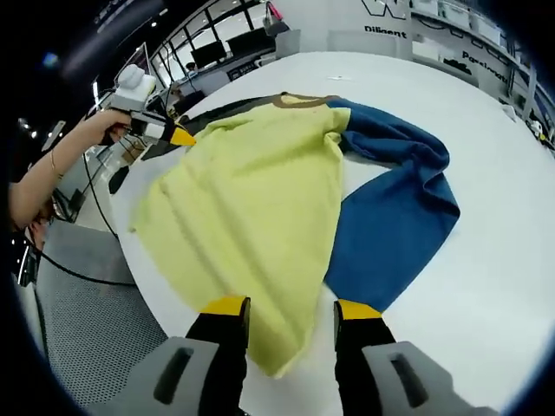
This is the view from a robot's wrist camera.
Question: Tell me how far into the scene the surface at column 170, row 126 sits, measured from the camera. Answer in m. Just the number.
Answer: 0.229

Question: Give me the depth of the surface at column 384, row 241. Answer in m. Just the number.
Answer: 0.130

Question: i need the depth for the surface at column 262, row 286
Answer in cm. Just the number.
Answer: 13.6

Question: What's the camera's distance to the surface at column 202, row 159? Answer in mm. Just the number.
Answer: 242

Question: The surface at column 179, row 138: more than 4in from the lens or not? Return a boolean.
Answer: True

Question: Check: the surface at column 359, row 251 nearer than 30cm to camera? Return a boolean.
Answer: True

